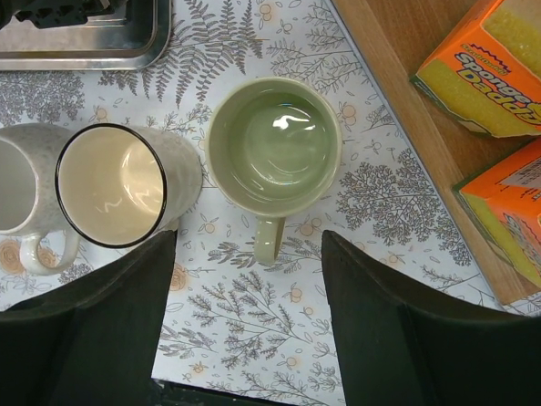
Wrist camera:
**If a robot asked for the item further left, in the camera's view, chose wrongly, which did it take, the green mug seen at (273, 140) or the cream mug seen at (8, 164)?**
The green mug

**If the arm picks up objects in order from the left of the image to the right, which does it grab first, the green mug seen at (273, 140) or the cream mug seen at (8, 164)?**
The cream mug

